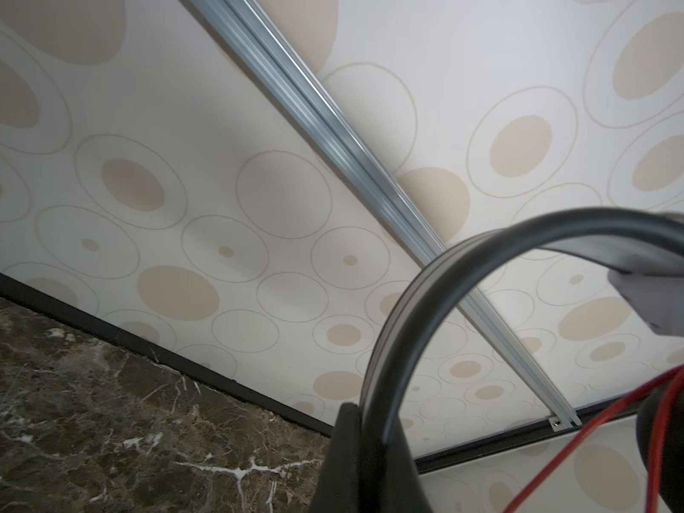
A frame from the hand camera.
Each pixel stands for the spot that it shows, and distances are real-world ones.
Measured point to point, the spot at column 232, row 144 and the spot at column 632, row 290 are 12.3 in apart.
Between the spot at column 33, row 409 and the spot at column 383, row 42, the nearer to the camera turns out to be the spot at column 383, row 42.
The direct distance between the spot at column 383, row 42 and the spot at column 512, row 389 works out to 24.8 in.
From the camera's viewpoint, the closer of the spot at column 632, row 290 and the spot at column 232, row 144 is the spot at column 632, row 290.
